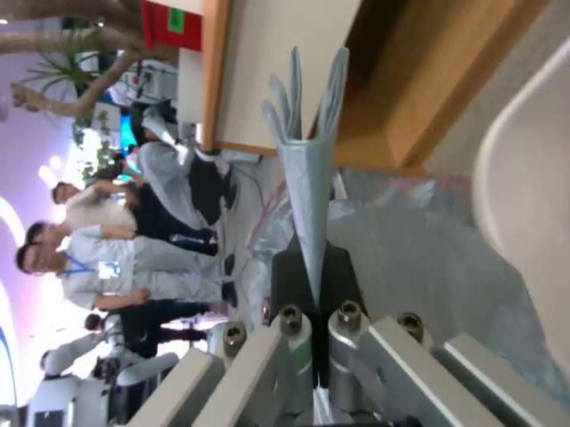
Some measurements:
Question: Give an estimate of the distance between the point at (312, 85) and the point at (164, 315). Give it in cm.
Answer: The distance is about 233.5 centimeters.

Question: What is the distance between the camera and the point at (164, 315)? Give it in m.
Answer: About 2.361 meters.

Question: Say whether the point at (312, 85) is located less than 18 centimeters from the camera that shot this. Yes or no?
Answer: No.

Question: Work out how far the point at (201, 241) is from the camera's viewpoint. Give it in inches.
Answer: Somewhere near 105.7 inches.

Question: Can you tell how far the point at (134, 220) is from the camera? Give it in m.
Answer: The camera is 2.294 meters from the point at (134, 220).

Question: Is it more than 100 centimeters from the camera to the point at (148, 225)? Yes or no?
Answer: Yes.

